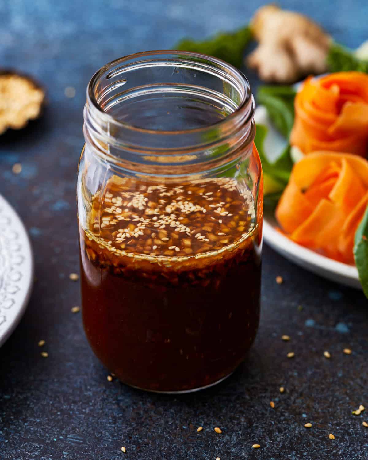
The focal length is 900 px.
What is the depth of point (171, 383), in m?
0.393
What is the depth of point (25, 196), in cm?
51.6
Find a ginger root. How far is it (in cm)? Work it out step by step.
Location: (287, 45)
Edge pixels: (251, 25), (326, 67)
Size in pixels = sqrt((326 - 251)^2 + (67 - 25)^2) = 86 px
Actual size ≈ 5.9 cm
Distance from the camera = focal length * actual size / size in pixels = 900 * 5.9 / 86 = 61.7 cm
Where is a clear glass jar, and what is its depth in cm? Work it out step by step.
Location: (169, 220)
Edge pixels: (164, 50), (171, 391)
Size in pixels = sqrt((171 - 164)^2 + (391 - 50)^2) = 341 px
Actual size ≈ 14.2 cm
Distance from the camera = focal length * actual size / size in pixels = 900 * 14.2 / 341 = 37.5 cm
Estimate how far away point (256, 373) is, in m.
0.419
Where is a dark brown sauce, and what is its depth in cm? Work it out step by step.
Location: (171, 281)
Edge pixels: (168, 389), (173, 187)
Size in pixels = sqrt((173 - 168)^2 + (389 - 187)^2) = 202 px
Actual size ≈ 8.5 cm
Distance from the camera = focal length * actual size / size in pixels = 900 * 8.5 / 202 = 37.9 cm
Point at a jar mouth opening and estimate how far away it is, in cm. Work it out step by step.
Location: (175, 62)
Edge pixels: (88, 87), (250, 90)
Size in pixels = sqrt((250 - 88)^2 + (90 - 87)^2) = 162 px
Actual size ≈ 6.8 cm
Distance from the camera = focal length * actual size / size in pixels = 900 * 6.8 / 162 = 37.8 cm
